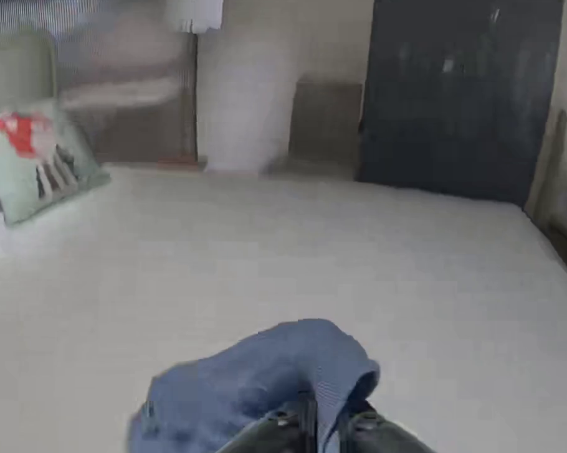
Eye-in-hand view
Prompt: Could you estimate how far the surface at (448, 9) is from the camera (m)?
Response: 2.07

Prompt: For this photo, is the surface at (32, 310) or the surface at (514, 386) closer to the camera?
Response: surface at (514, 386)

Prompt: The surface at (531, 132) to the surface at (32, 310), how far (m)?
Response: 3.05

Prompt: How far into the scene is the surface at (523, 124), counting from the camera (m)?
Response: 2.23

